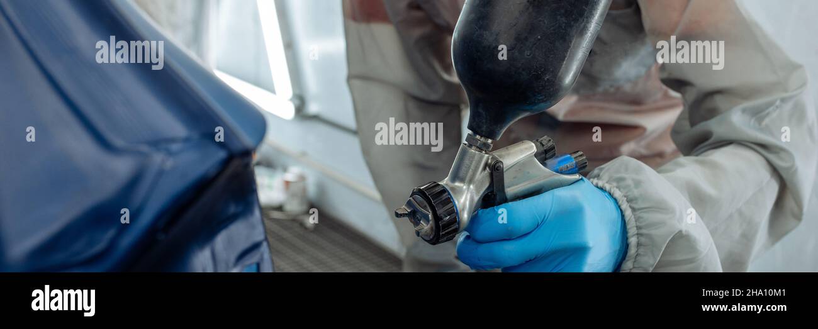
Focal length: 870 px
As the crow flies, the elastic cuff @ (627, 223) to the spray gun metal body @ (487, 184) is 0.168 m.
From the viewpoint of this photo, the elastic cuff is 0.781 m away.
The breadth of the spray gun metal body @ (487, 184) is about 0.053 m.
